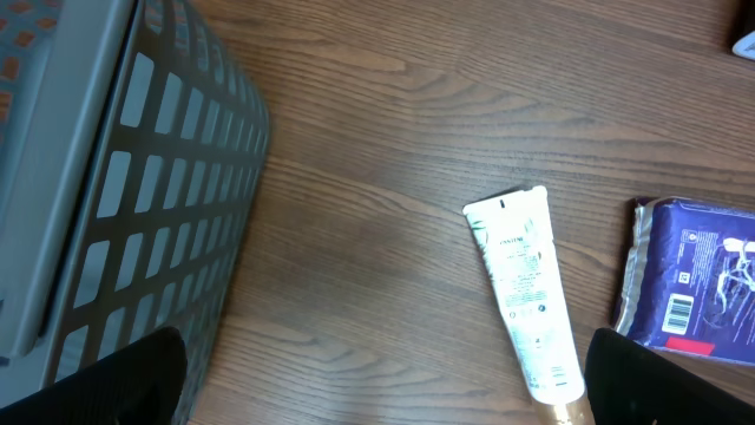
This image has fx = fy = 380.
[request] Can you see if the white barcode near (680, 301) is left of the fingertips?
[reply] No.
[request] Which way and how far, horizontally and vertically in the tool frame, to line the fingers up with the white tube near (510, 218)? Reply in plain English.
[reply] It's 4.7 in right and 3.3 in down in the gripper's frame.
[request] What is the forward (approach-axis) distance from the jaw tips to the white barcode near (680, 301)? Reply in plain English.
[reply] Approx. 7.1 in.
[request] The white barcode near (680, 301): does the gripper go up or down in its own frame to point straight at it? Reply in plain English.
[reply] It's down.
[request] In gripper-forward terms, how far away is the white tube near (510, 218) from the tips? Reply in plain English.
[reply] 9.4 in more.
